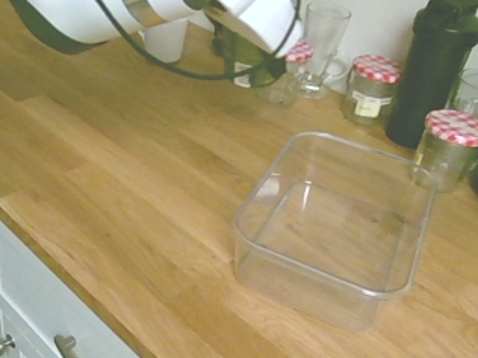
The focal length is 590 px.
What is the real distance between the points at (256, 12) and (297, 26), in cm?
5.3
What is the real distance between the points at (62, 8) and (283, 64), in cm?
30.9
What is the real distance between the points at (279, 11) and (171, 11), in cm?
14.0
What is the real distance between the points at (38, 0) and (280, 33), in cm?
23.5
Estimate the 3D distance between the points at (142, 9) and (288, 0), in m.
0.165
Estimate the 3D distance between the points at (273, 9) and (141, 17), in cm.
14.7
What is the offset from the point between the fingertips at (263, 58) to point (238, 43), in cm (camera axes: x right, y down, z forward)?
-3.1, -2.1, 0.9
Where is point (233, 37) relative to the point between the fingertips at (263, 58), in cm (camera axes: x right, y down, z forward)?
-3.8, -2.6, -0.3
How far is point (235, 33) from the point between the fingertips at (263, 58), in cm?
4.7
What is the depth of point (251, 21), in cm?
55.7
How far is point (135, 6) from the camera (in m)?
0.468
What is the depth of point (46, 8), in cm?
48.5
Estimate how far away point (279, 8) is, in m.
0.560
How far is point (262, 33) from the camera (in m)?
0.567
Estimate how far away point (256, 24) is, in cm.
55.9
